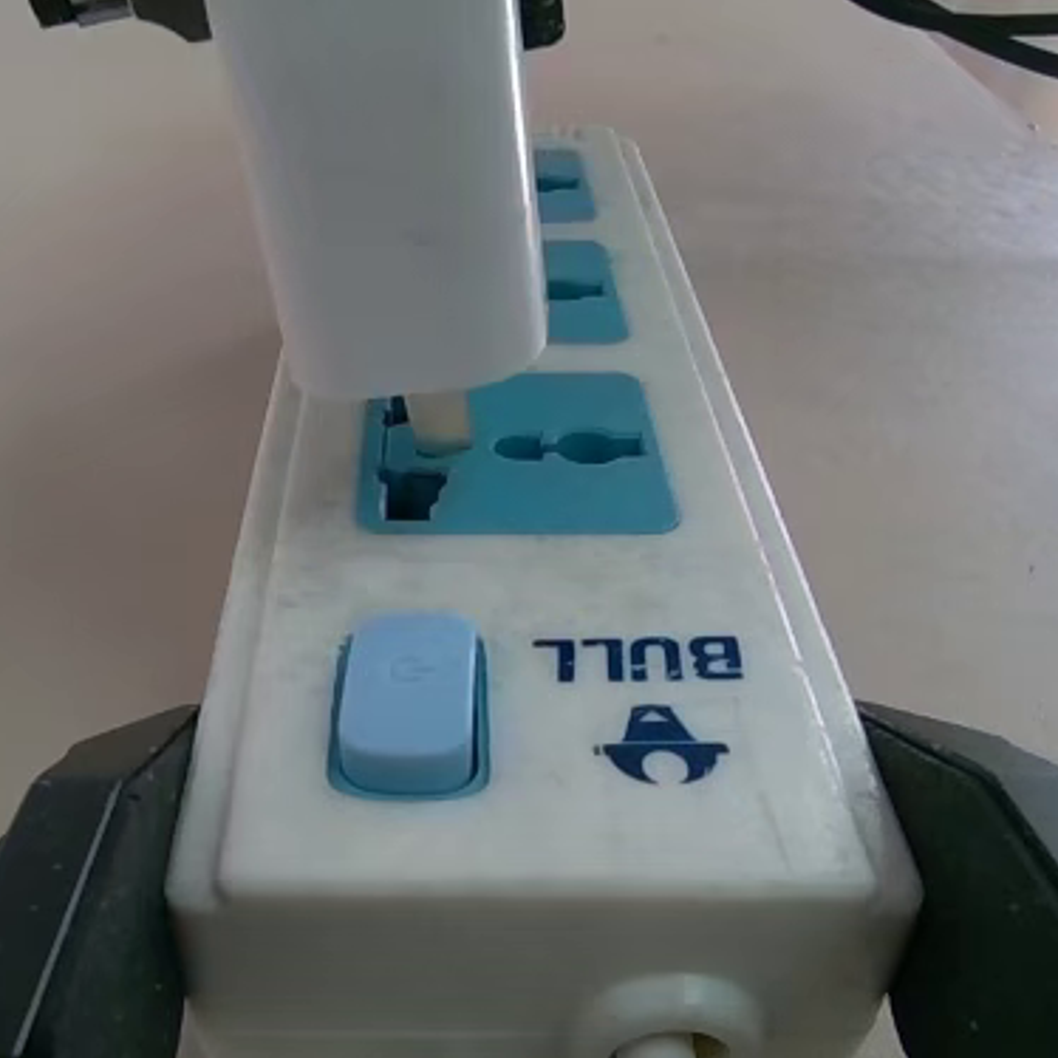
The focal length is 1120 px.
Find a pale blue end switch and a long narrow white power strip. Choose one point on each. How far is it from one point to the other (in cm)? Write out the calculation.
Pale blue end switch: pixel (405, 708), depth ≈ 8.9 cm
Long narrow white power strip: pixel (544, 799), depth ≈ 8.6 cm
Offset across the image ≈ 1.3 cm
Depth offset = 8.9 − 8.6 = 0.3 cm
Distance = √(offset across the image² + depth offset²) = √(1.3² + 0.3²) = 1.3 cm
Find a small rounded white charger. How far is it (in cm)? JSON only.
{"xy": [383, 171], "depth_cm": 8.4}
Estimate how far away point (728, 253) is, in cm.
23.6
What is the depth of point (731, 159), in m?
0.274
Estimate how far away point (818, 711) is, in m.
0.092
